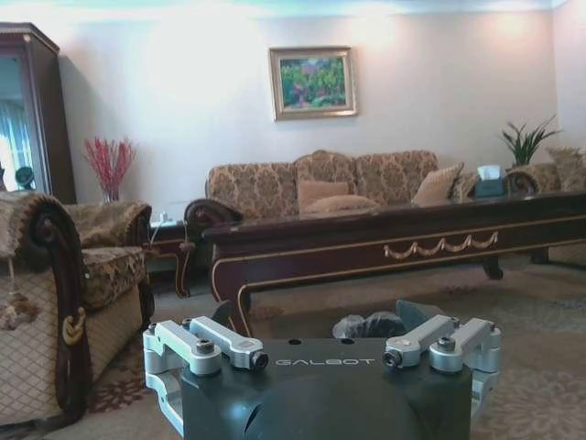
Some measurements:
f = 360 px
Of the surface at (394, 128) and the surface at (64, 247), the one nearer the lens is the surface at (64, 247).
Relative to the camera, the surface at (87, 327) sits at a depth of 4 ft.
The distance between the lens and the surface at (377, 33) is 11 ft.
Depth comparison of the surface at (249, 108) and the surface at (138, 370): the farther is the surface at (249, 108).
The camera sees the surface at (392, 83) at a depth of 11 ft.
Measured in 3D, the distance from the surface at (249, 108) to the surface at (87, 327) is 8 ft.
